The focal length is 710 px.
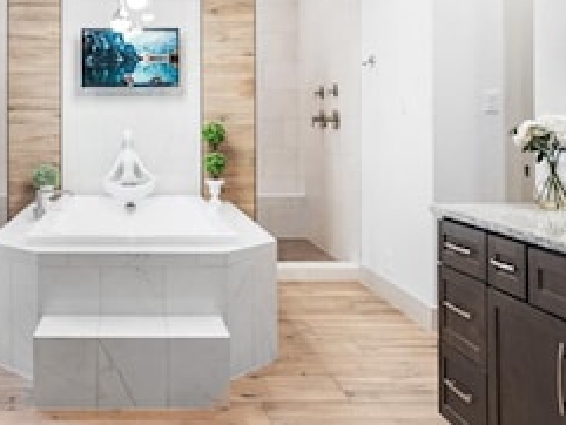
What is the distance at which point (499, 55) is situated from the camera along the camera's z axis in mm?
4236

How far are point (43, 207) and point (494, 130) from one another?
2768 mm

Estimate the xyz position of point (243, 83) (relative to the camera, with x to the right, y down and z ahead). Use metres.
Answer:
(-0.32, -0.99, 5.37)

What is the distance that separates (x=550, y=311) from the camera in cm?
215

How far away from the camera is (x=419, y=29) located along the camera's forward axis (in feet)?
14.3

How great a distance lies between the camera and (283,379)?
3.40 m

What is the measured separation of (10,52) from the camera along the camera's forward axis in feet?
16.2

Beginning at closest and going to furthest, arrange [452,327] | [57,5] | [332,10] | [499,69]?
1. [452,327]
2. [499,69]
3. [57,5]
4. [332,10]

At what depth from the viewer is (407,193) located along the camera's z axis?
4.64m

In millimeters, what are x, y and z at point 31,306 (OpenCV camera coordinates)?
(-1169, 439, 3174)

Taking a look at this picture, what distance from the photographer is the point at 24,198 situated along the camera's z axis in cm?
504

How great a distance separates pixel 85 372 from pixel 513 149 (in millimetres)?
2682

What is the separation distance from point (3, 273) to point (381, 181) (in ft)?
8.93

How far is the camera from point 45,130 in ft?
16.7

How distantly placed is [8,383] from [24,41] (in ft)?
9.46

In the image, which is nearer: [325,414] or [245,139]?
[325,414]

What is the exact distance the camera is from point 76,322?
3.04m

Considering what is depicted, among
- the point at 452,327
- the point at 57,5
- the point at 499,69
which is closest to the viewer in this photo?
the point at 452,327

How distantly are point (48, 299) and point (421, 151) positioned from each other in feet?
7.81

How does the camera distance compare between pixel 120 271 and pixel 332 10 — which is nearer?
pixel 120 271

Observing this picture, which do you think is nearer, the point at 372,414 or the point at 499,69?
the point at 372,414

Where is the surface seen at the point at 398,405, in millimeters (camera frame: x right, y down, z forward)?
(442, 788, 3199)

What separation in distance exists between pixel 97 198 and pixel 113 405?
2.45 meters
